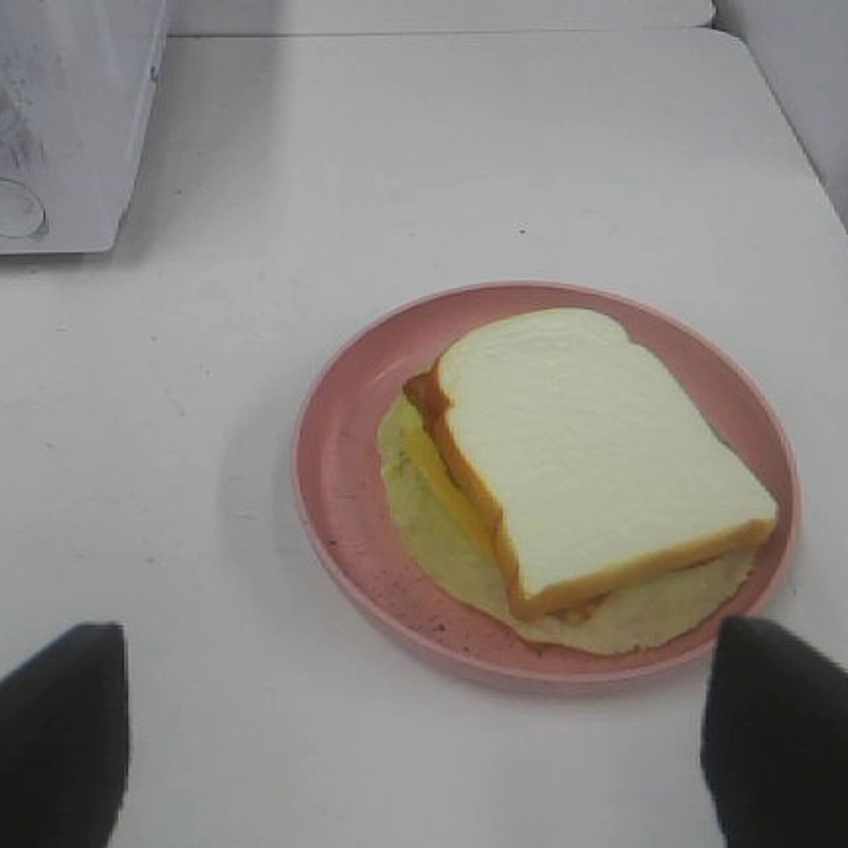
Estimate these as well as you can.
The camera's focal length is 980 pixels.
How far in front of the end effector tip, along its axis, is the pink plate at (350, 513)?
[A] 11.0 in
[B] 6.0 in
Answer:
A
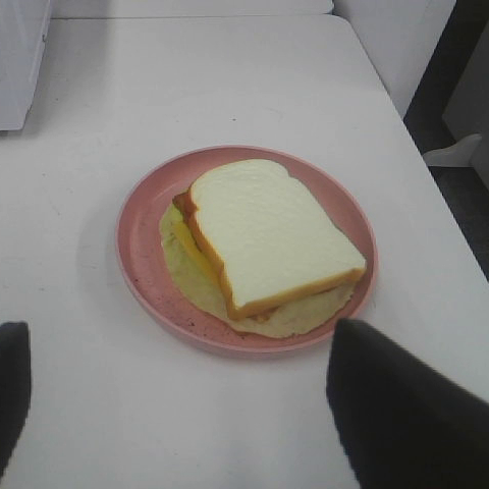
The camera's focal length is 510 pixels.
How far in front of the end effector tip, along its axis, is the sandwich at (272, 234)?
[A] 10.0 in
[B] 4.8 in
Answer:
A
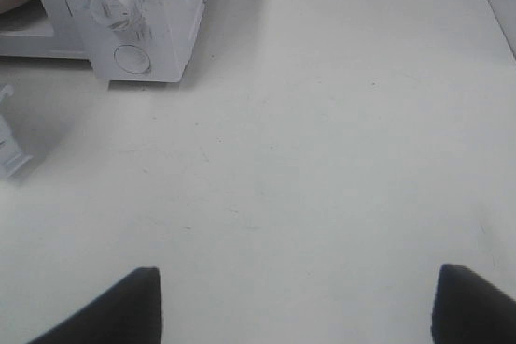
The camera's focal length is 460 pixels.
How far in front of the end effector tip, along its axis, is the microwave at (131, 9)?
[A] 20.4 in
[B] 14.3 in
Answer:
B
